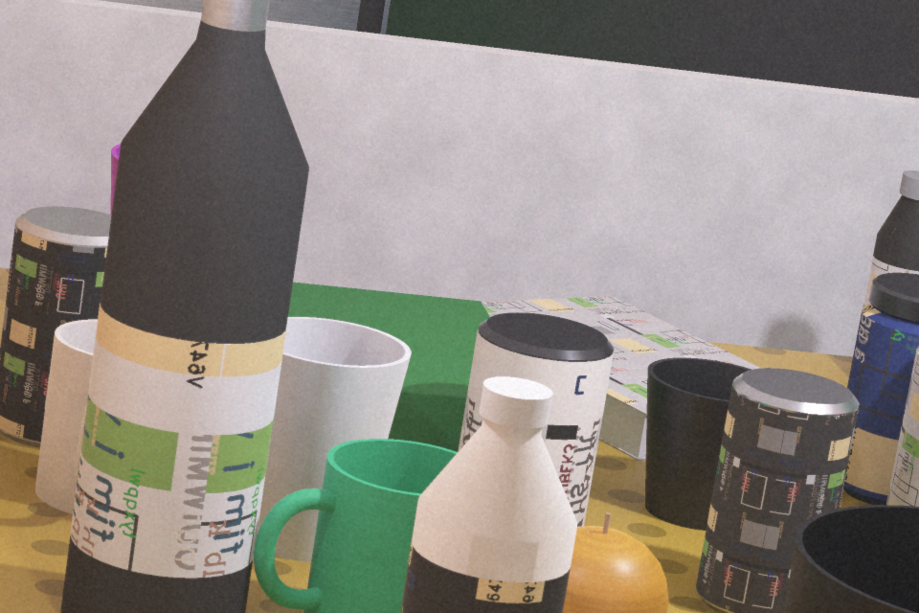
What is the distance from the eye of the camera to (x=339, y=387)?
1.720 meters

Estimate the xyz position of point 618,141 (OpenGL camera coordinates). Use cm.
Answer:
(11.3, 11.7, -242.0)

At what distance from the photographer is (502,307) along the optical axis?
217.3 cm

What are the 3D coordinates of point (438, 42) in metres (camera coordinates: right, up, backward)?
(-0.014, 0.185, -2.395)

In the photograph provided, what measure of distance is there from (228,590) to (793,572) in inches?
10.48

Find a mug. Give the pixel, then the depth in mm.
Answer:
[354,527], 1624 mm

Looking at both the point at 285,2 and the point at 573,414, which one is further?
the point at 285,2

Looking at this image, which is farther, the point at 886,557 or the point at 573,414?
the point at 573,414

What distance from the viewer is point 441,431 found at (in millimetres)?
1890

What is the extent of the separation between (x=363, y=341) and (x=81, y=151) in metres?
0.625

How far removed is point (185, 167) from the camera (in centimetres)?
154.2

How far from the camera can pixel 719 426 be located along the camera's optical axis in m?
1.875

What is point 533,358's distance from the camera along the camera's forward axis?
1.802m

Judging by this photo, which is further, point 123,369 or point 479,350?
point 479,350

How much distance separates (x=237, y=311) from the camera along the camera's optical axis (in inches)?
61.54

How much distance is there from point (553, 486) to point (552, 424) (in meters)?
0.353

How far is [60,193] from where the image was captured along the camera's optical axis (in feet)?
7.776

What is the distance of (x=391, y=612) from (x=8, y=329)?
34.2 cm
